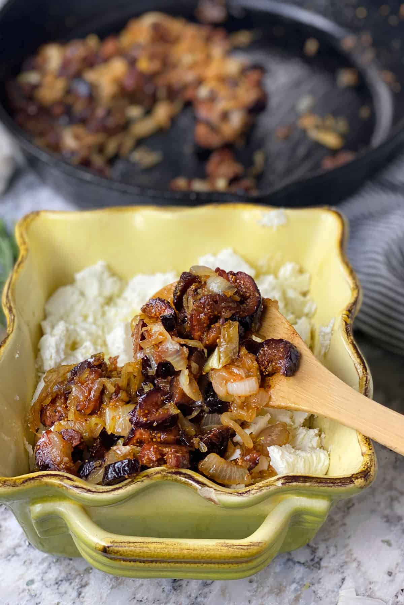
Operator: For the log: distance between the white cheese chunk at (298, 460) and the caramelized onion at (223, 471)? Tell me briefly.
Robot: 32 mm
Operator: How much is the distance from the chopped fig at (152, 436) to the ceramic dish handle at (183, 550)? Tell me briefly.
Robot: Around 50 mm.
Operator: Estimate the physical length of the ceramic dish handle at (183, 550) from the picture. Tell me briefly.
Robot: It's 110 mm long.
